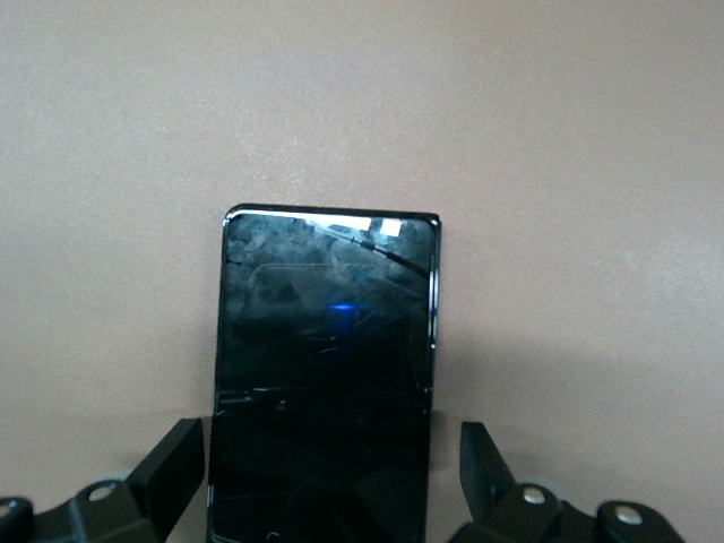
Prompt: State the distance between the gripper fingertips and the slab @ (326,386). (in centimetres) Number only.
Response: 3.0

